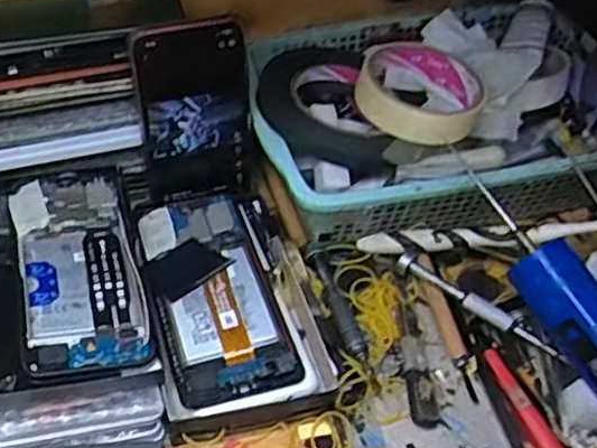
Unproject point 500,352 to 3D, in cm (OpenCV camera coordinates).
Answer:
(12.0, 7.8, 45.8)

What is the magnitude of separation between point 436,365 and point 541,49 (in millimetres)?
256

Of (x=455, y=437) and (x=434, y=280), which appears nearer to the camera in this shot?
(x=455, y=437)

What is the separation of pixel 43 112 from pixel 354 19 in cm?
25.3

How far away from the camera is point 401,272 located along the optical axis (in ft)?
1.626

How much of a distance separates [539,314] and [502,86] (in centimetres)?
16.9

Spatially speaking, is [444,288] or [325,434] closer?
[325,434]

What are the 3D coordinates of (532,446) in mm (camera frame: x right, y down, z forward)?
(129, 125, 425)

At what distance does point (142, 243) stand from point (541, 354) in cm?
25.8

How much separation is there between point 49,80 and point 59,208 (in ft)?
0.274

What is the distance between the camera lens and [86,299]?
425mm

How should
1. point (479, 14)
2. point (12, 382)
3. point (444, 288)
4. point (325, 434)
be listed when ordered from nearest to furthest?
1. point (12, 382)
2. point (325, 434)
3. point (444, 288)
4. point (479, 14)

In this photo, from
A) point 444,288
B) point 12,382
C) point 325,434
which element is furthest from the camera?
point 444,288

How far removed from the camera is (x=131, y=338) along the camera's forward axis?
0.415 m

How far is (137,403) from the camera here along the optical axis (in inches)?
15.71

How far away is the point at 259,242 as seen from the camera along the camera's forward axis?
499mm

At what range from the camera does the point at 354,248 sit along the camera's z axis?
0.513 m

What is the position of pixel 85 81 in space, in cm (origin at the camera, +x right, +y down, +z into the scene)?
(-14.0, -9.4, 47.2)

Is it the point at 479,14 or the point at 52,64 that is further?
the point at 479,14

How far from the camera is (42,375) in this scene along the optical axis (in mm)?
390

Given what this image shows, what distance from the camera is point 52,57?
45.6 cm

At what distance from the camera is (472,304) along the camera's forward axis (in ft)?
1.548

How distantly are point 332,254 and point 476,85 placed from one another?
0.509ft
